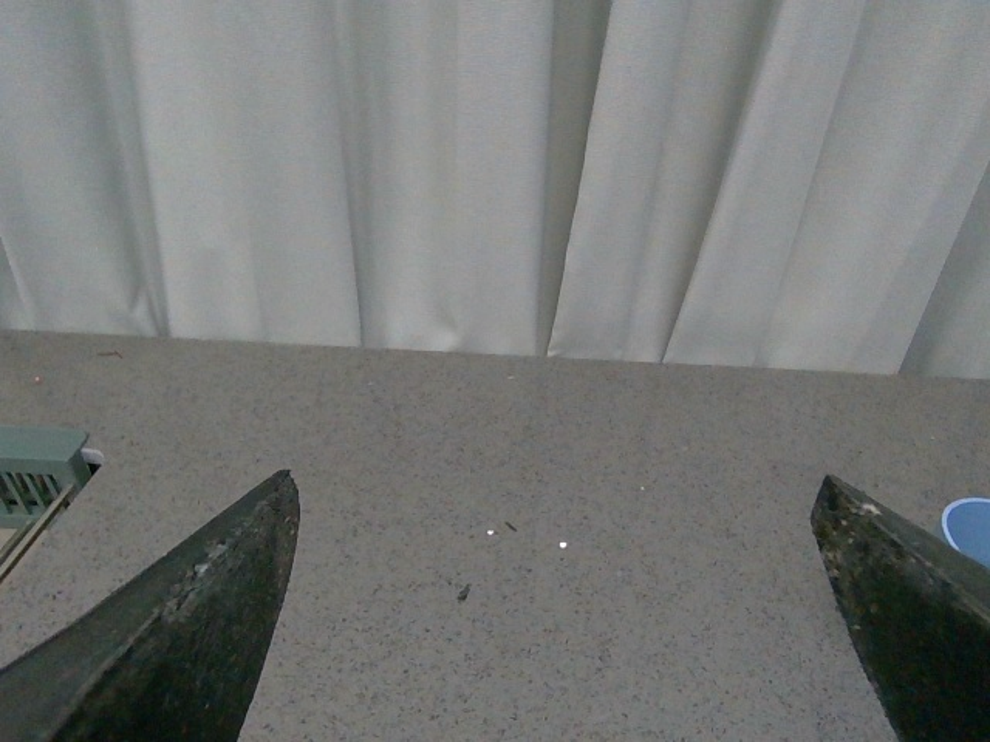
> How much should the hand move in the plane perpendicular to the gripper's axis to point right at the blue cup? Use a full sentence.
Pointing the fingers straight at the blue cup calls for a shift of 27.1 cm to the right and 18.5 cm down.
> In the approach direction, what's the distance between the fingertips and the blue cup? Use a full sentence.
Along the gripper's pointing direction, the blue cup lies ahead of the fingertips by 19.4 cm.
